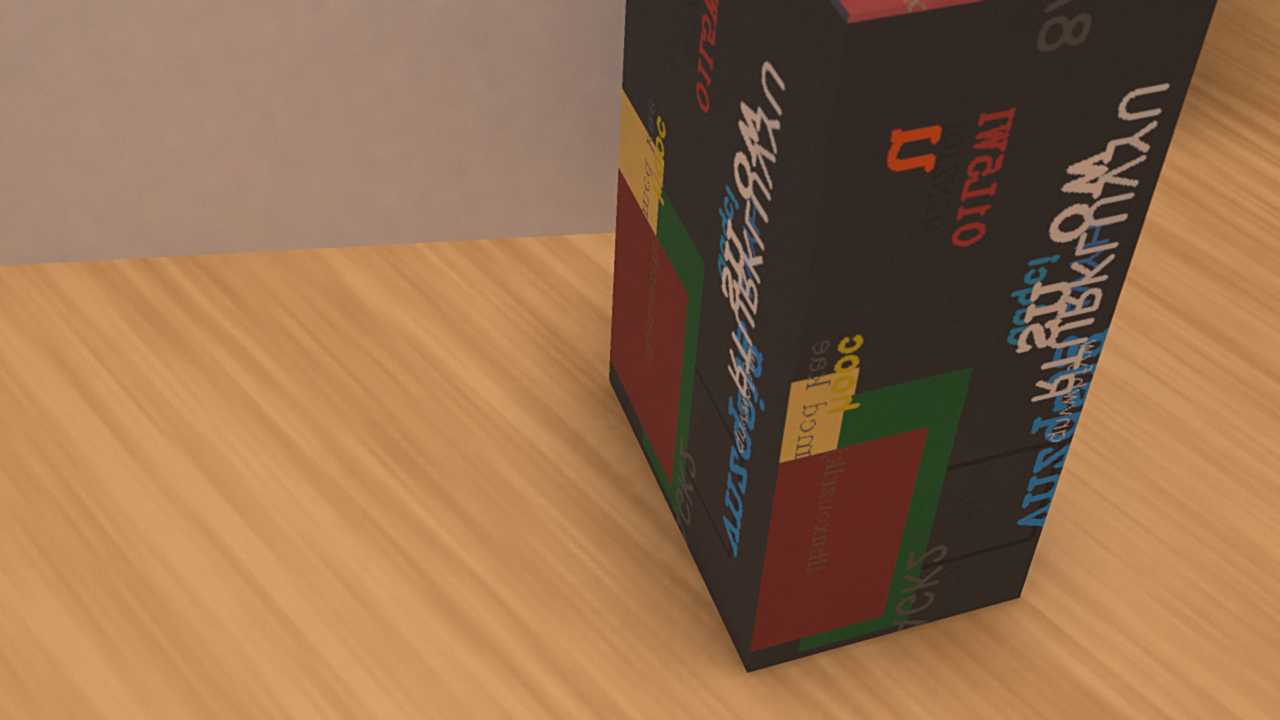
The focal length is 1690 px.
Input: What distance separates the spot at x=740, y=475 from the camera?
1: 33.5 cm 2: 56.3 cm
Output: 1
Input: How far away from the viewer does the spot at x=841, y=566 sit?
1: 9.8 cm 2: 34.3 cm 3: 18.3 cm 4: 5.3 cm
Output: 2
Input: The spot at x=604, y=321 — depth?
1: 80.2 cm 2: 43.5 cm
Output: 2
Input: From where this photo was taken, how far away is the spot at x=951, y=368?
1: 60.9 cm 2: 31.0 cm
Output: 2
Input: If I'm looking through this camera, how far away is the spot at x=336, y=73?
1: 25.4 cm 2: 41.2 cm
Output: 2
